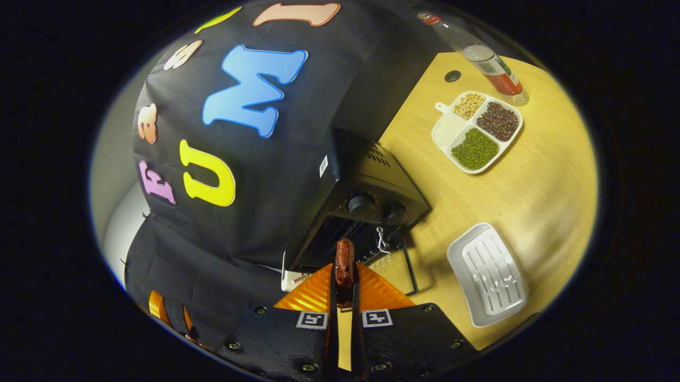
Is the camera closer to the divided dish at pixel (476, 131) than to the sausage at pixel (344, 262)?
1: Yes 2: No
Answer: 2: No
From the camera, how far is pixel (376, 75)?
1: 0.500 meters 2: 0.356 meters
Answer: 2: 0.356 meters
Tell me how far into the scene pixel (472, 137) sits, measured from the camera.
1: 0.943 meters 2: 0.441 meters 3: 0.206 meters 4: 0.097 meters
Answer: 3: 0.206 meters
what depth is pixel (283, 199) at
1: 0.623 meters 2: 0.292 meters 3: 0.064 meters 4: 0.137 meters
Answer: 1: 0.623 meters
Please give distance of pixel (472, 137) from the sausage at pixel (344, 262).
1: 0.547 meters 2: 1.901 meters 3: 0.294 meters 4: 1.020 meters
Answer: 3: 0.294 meters
Is pixel (263, 247) or is pixel (433, 270) the farther one from the camera?
1: pixel (433, 270) 2: pixel (263, 247)
Answer: 2: pixel (263, 247)
Pixel (330, 164) or pixel (416, 242): which one is farther away from the camera?
1: pixel (330, 164) 2: pixel (416, 242)
Answer: 2: pixel (416, 242)
